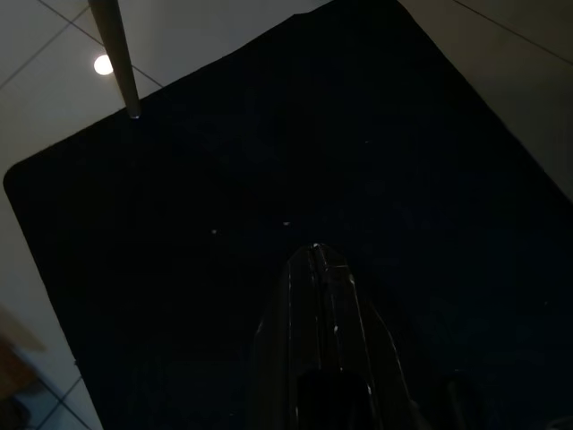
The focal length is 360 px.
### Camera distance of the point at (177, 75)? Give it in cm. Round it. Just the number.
86

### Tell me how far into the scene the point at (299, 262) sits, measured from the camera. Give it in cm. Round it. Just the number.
9

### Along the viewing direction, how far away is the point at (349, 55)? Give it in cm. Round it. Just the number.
86

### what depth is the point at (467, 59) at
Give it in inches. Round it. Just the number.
34

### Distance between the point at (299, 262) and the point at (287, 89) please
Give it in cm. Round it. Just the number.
80

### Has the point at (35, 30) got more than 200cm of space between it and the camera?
No.

